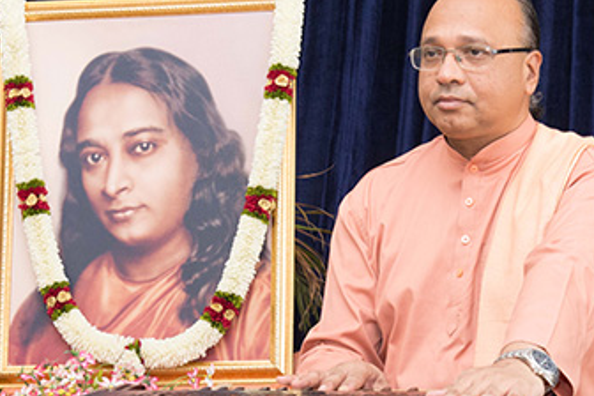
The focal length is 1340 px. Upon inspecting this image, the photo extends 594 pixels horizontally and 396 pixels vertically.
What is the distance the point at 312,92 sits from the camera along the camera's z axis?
4779 millimetres

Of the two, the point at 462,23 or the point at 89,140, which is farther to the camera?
the point at 89,140

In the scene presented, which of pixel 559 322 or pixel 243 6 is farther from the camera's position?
pixel 243 6

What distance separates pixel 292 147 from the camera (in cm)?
382

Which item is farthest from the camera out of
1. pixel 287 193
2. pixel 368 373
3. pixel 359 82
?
pixel 359 82

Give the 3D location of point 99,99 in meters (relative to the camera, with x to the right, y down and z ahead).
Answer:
(-0.58, -0.29, 3.98)

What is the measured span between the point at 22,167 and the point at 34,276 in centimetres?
32

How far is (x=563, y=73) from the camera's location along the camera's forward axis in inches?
174

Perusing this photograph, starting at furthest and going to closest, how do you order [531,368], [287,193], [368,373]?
[287,193], [368,373], [531,368]

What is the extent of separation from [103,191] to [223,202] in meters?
0.36

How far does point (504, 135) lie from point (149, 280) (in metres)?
1.22

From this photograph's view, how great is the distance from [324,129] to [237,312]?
1.20 metres

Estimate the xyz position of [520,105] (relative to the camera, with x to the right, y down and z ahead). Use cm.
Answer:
(52, -22, 309)

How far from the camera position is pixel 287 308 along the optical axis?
3714 mm

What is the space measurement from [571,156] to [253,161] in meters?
1.11

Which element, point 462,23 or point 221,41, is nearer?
point 462,23

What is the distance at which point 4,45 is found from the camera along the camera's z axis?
13.2ft

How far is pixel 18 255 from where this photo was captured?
3929 millimetres

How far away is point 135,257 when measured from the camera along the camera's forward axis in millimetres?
3863

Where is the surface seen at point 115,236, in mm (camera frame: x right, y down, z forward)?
(-520, 110, 3890)

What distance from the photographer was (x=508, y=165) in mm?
3109

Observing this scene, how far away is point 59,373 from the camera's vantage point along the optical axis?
142 inches

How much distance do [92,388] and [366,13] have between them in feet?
5.72
